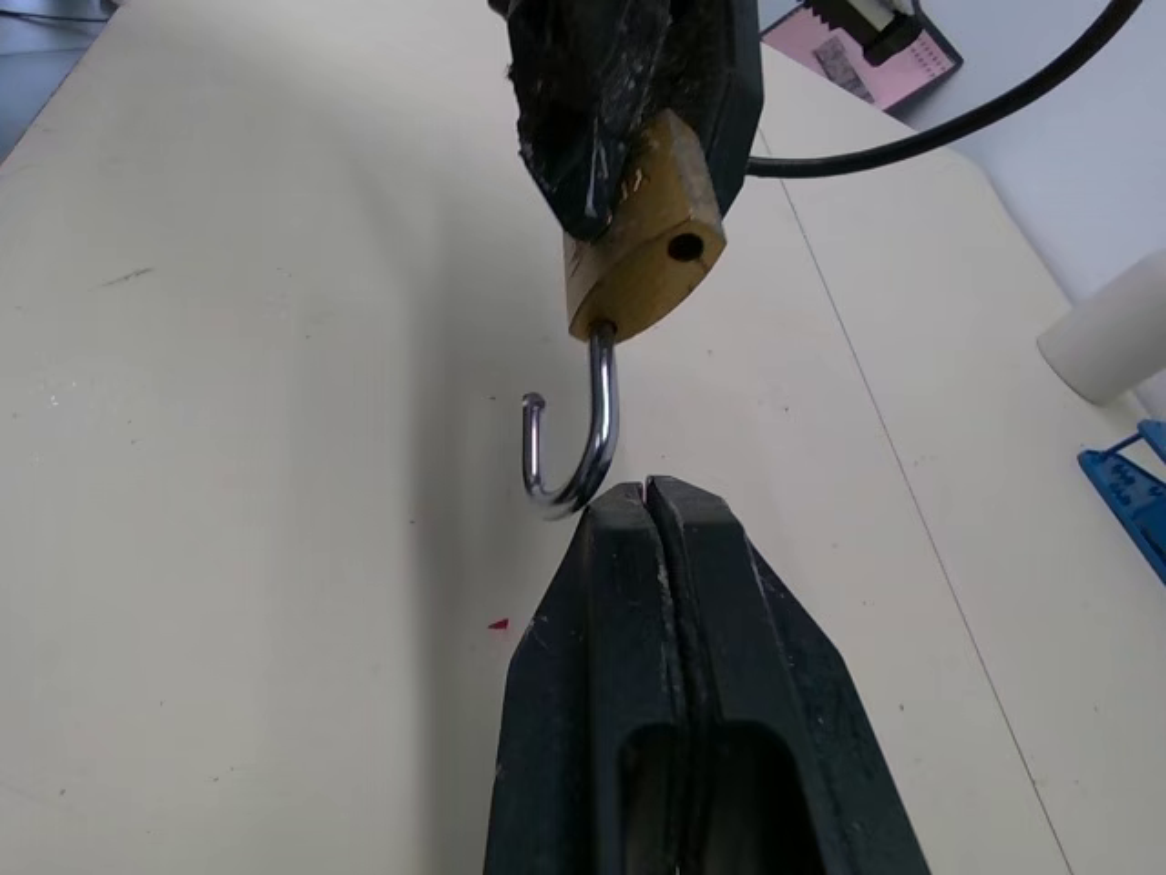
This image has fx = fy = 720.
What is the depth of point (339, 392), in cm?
22.2
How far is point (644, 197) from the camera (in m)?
0.090
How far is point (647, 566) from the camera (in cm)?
7.2
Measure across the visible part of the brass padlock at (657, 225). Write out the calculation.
Real size ≈ 3.0 cm
Edges: (576, 338), (704, 161)
Size in the image = √((704 − 576)² + (338 − 161)²) = 218 px
